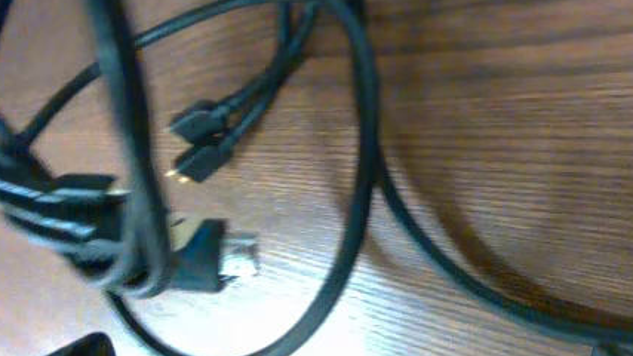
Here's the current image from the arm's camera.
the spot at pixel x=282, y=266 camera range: 7.6 in.
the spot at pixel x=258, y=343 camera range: 8.0 in.
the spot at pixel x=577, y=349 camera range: 4.5 in.
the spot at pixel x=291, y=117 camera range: 7.6 in.
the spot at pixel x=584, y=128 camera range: 4.5 in.
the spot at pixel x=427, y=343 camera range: 5.7 in.
